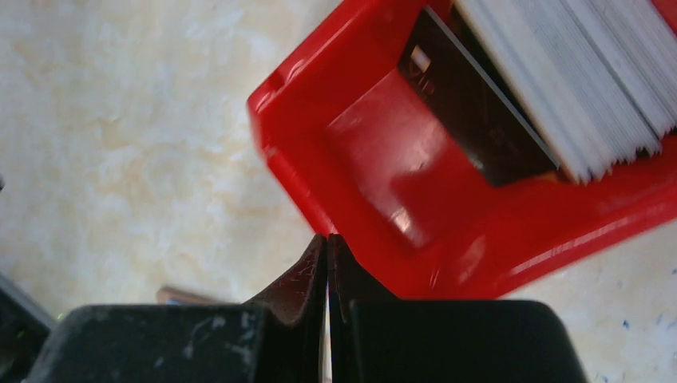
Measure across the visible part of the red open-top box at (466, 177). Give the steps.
Actual span ~ 13.4 cm
Edge pixels: (273, 73), (600, 250)
Span in the image = sqrt((600 - 273)**2 + (250 - 73)**2) = 372 px
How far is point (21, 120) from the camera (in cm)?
33.4
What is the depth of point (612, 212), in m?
0.12
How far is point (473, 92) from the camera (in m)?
0.14
